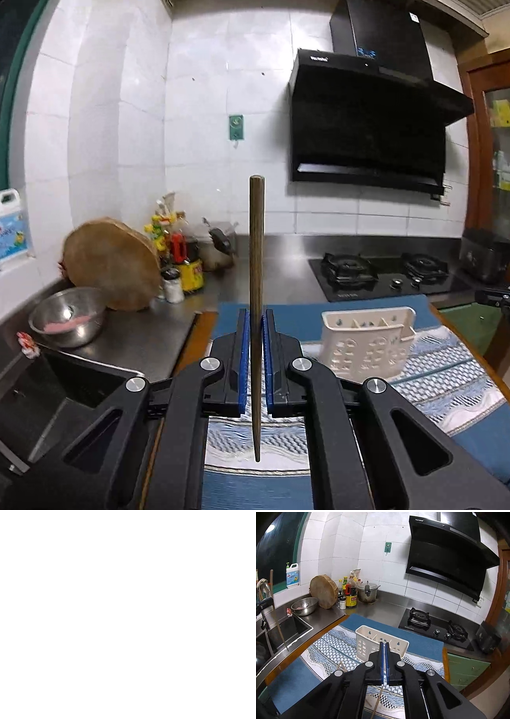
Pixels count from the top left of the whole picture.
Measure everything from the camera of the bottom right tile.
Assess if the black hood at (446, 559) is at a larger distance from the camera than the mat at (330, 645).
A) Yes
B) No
A)

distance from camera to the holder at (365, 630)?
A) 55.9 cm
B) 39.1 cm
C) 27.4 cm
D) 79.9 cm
B)

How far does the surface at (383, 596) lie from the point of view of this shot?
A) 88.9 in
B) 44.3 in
B)

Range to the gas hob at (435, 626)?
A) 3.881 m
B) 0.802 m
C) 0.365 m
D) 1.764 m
B)

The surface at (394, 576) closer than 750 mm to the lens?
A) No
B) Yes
A)

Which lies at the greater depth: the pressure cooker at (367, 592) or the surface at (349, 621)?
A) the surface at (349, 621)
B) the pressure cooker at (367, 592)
B)

